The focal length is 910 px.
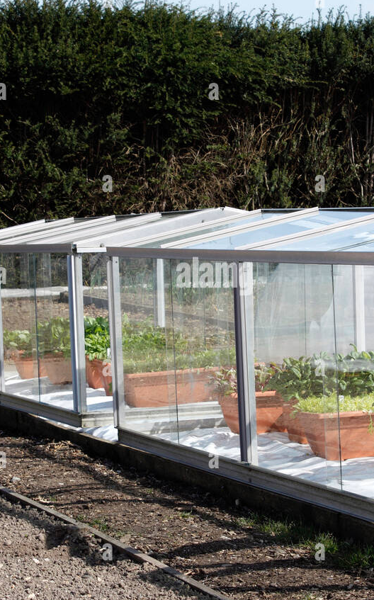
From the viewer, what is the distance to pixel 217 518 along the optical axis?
631cm

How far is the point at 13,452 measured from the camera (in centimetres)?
875

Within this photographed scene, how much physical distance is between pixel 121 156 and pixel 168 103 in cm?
125

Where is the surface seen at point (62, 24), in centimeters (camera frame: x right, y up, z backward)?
(-215, 477, -1587)

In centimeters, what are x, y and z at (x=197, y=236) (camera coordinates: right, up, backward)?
(9, 54, -780)

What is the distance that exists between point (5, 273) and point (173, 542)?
16.5 ft

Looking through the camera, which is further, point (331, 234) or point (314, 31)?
point (314, 31)

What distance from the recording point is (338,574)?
509 centimetres

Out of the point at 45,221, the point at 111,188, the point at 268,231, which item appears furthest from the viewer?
the point at 111,188

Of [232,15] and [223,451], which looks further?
[232,15]

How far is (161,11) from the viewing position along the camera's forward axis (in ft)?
54.2

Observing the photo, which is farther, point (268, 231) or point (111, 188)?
point (111, 188)

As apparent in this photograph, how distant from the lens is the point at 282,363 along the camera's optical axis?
6540mm

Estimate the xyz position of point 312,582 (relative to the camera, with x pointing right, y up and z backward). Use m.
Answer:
(0.69, -1.56, -4.99)

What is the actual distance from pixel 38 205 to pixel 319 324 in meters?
10.2

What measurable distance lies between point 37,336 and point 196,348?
2.79m

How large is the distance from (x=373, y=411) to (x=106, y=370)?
4.15 metres

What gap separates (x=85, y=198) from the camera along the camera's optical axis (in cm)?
1592

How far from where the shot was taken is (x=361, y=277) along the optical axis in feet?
19.8

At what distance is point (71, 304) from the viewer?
9.09 metres

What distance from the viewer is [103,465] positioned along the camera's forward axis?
810 centimetres

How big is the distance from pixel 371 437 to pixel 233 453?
1499mm

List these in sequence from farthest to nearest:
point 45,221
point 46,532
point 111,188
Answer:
point 111,188 > point 45,221 > point 46,532
